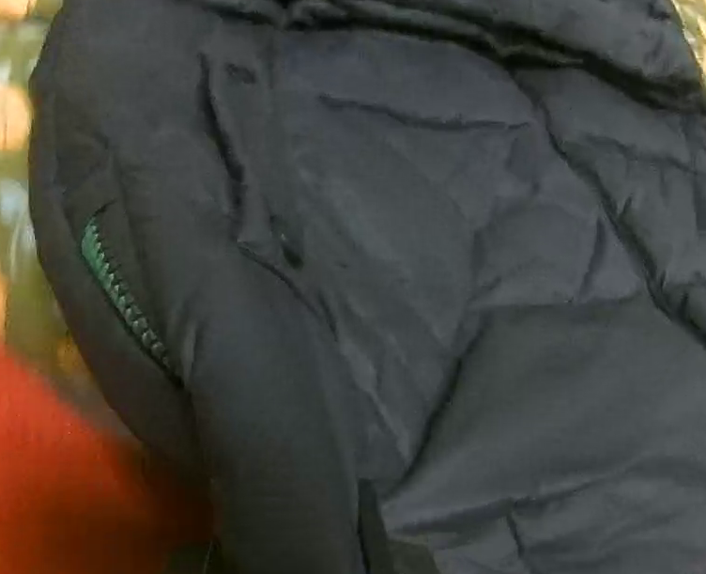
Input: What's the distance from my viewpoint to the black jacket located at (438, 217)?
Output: Approx. 22.6 cm
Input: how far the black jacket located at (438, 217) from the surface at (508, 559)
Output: Approx. 13.0 cm
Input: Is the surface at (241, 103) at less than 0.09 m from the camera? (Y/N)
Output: N
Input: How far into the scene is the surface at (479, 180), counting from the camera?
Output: Approx. 24.8 cm
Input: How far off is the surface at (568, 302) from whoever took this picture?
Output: Approx. 24.0 cm
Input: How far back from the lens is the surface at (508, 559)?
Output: Approx. 17.8 cm
